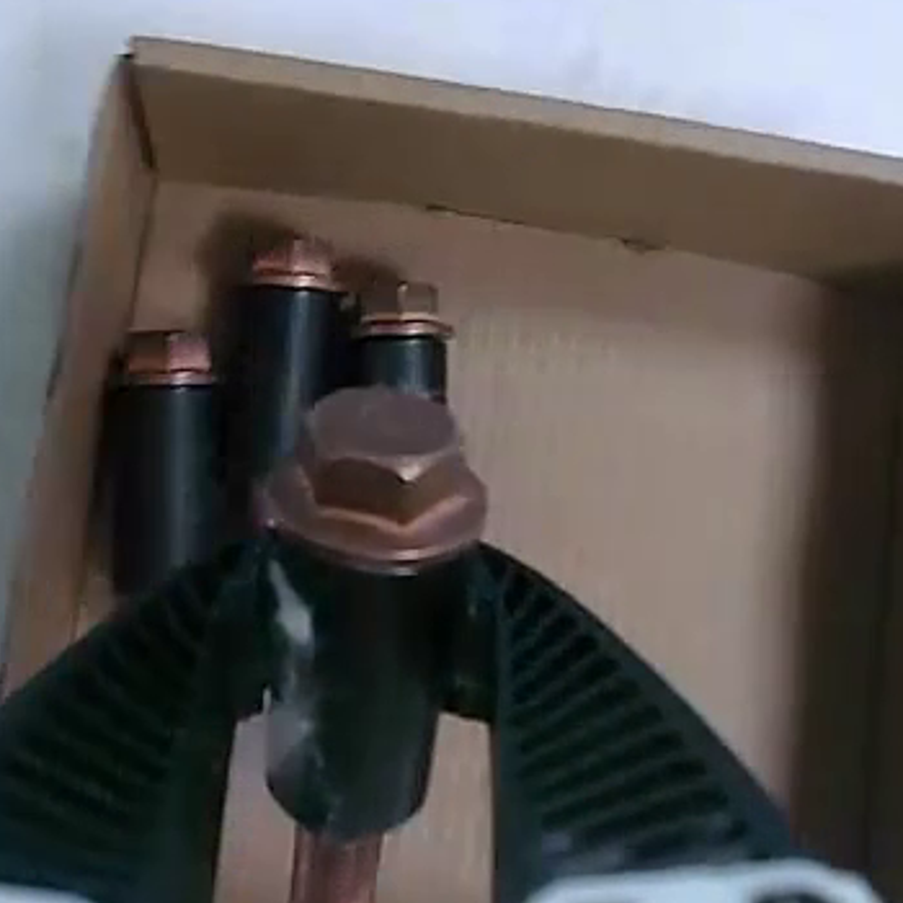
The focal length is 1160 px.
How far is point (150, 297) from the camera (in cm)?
21.3
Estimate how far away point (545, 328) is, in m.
0.222
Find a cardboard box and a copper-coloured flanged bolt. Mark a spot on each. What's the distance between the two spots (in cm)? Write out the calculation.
Cardboard box: at (775, 385), depth ≈ 22.6 cm
Copper-coloured flanged bolt: at (380, 491), depth ≈ 10.9 cm
Gap in the image plane ≈ 7.5 cm
Depth gap = 22.6 - 10.9 = 11.7 cm
Total distance = √(gap in the image plane² + depth gap²) = √(7.5² + 11.7²) = 13.9 cm
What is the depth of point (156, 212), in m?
0.215
